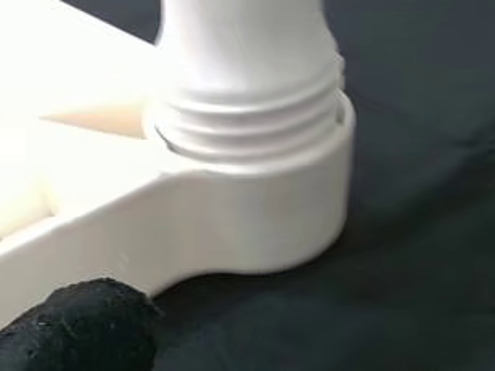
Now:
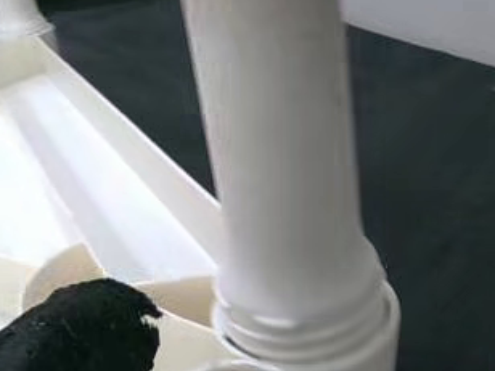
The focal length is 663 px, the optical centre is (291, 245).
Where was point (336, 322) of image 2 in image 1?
[296, 110]
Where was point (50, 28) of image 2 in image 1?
out of view
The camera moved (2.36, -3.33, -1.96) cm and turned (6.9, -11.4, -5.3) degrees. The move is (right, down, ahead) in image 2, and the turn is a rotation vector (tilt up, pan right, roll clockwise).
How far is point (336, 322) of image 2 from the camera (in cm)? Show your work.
Match in image 1: (296, 110)
Lens distortion: small
Without the rotation = (296, 110) rotated by (-6.9, 11.4, 5.3) degrees = (438, 197)
Shift in y = 197 - 322 = -125 px
Pixels from centre = 197 - 245 = -48 px
Depth = (focal length * move down - pixels from centre * move ahead) / shift = (663 * (-3.33) - (-48) * (-1.96)) / (-125) = (-2207.79 - 94.08) / (-125) = -2301.87 / (-125) = 18.4 cm
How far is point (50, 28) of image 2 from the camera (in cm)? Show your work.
Match in image 1: out of view, so can't triangulate
Estimated depth ≈ 58.4 cm
